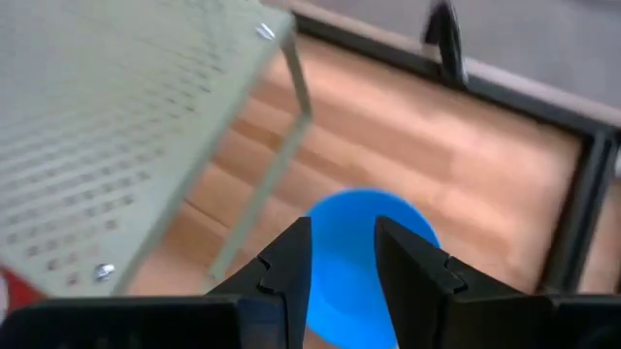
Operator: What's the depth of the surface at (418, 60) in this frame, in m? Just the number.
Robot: 0.336
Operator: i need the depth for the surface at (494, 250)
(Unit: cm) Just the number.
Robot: 27.9
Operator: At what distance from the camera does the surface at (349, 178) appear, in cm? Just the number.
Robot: 31.4
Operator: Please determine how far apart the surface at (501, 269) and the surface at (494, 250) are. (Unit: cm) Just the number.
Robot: 1.7
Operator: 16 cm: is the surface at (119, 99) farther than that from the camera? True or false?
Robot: true
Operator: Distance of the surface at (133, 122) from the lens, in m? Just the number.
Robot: 0.195
